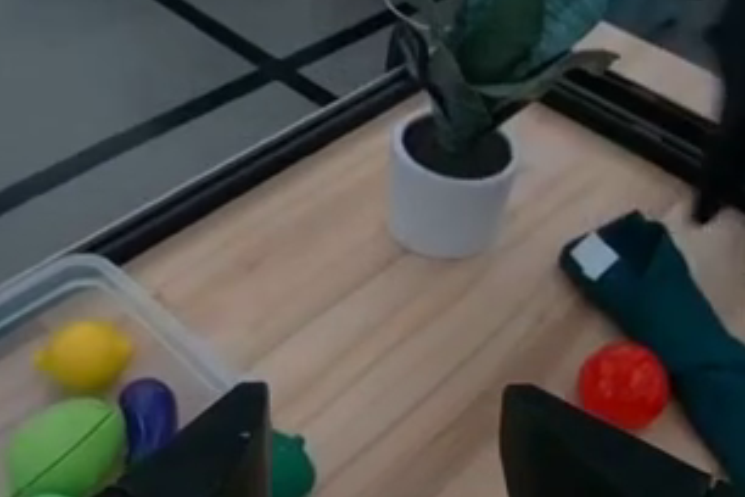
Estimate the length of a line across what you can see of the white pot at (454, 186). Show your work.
Physical size ≈ 8.8 cm
Edge pixels: (390, 185), (512, 185)
Size in pixels = 512 - 390 = 122 px
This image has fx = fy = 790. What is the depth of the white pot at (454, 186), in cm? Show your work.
Depth = focal length · physical size / size in pixels = 790 · 8.8 / 122 = 57.0 cm
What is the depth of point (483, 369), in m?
0.540
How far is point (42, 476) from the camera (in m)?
0.423
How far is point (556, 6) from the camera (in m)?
0.498
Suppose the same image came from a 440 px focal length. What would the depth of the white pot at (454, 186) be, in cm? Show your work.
Depth = focal length · physical size / size in pixels = 440 · 8.8 / 122 = 31.7 cm
